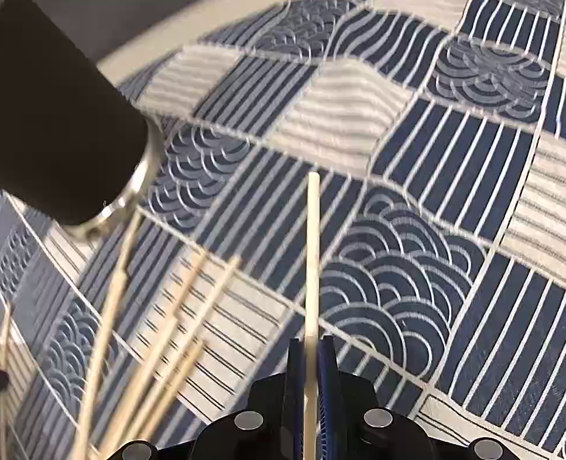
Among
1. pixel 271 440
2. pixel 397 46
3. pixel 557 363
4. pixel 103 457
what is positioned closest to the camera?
pixel 271 440

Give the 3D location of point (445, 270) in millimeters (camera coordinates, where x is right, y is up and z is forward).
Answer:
(74, -18, 152)

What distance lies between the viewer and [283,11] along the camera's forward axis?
273 mm

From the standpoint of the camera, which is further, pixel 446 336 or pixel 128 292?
pixel 128 292

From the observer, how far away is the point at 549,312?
0.126 meters

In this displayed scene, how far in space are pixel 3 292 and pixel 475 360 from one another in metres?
0.379

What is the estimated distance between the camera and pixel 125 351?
19.3 centimetres

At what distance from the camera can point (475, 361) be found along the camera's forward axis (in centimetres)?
13.1

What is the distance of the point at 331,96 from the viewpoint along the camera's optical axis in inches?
8.39

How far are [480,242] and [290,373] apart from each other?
11.1cm

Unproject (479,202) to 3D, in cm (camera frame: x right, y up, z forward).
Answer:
(9.6, 1.5, 15.8)

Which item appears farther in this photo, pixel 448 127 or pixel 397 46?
pixel 397 46

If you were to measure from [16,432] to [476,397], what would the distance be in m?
0.331

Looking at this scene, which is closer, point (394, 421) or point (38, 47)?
point (394, 421)

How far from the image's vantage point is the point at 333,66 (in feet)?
0.731

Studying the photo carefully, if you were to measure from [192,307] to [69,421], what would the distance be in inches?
5.14

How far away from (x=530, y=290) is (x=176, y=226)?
0.196m

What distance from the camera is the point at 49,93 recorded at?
0.521 ft

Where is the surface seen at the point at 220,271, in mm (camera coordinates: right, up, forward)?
(-34, -22, 191)

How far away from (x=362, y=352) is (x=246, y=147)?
0.139m

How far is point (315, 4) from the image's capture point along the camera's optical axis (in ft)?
0.850

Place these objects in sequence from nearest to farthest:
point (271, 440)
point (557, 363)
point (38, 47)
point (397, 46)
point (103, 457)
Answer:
point (271, 440), point (557, 363), point (38, 47), point (103, 457), point (397, 46)

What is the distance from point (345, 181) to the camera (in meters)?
0.187
